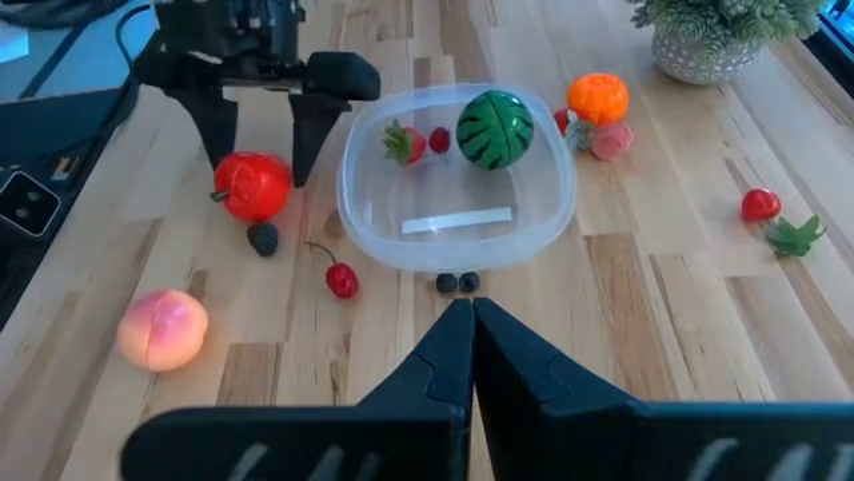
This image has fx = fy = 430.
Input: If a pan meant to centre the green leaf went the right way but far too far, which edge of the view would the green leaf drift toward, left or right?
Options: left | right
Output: left
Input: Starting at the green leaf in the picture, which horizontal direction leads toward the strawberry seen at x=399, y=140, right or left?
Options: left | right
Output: left
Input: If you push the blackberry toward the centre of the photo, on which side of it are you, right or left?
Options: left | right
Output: left
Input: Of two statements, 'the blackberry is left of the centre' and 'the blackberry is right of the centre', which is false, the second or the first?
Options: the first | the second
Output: the second
